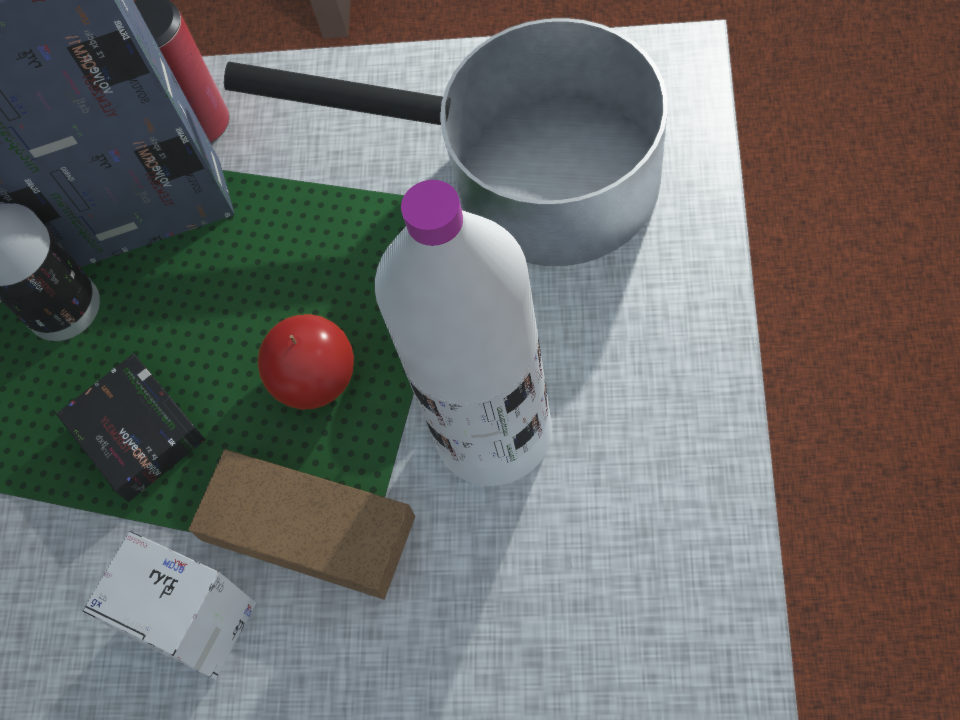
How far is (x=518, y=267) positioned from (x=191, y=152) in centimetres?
35.9

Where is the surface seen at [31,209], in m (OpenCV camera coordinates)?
(-0.342, -0.115, 0.900)

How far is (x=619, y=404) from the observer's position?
87.7 cm

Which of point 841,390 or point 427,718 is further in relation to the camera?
point 841,390

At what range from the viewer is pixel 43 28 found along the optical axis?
75.5 centimetres

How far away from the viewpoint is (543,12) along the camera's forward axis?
85.71 inches

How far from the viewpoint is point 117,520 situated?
0.883m

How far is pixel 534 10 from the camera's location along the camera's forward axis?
2.181 m

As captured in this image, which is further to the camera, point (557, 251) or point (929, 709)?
point (929, 709)

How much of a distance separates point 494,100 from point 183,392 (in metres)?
0.346

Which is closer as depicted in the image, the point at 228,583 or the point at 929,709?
the point at 228,583

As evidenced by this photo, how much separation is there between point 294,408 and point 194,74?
0.286 m

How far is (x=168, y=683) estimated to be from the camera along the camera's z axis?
826 mm

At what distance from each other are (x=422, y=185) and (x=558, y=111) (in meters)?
0.415

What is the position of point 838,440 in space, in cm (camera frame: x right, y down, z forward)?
(53.7, 12.1, 176.7)

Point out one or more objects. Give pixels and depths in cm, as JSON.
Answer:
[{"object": "bottle", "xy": [466, 336], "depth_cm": 64.7}, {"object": "pot", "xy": [529, 131], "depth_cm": 98.5}]

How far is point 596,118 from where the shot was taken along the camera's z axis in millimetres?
983

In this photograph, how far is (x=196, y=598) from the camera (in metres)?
0.760
